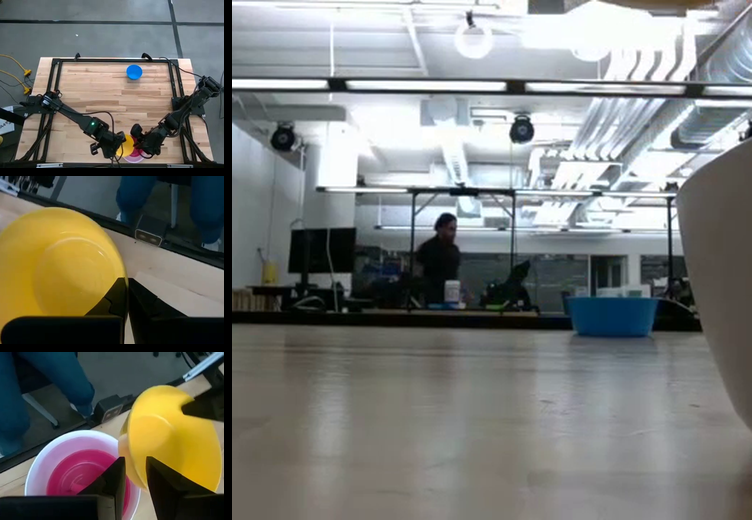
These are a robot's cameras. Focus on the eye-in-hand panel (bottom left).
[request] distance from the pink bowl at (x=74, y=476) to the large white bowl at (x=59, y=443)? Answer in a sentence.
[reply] From the pink bowl at (x=74, y=476) to the large white bowl at (x=59, y=443) it is 6.7 centimetres.
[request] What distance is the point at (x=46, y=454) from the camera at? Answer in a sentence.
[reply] Seen from the camera, the point at (x=46, y=454) lies at a depth of 21.6 centimetres.
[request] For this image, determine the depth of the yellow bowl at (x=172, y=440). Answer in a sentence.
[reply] The yellow bowl at (x=172, y=440) appears at a camera distance of 19.1 centimetres.
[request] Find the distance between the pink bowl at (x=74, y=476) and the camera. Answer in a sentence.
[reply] The range from the camera to the pink bowl at (x=74, y=476) is 26.0 centimetres.
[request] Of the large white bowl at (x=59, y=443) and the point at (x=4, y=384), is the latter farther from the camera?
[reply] yep
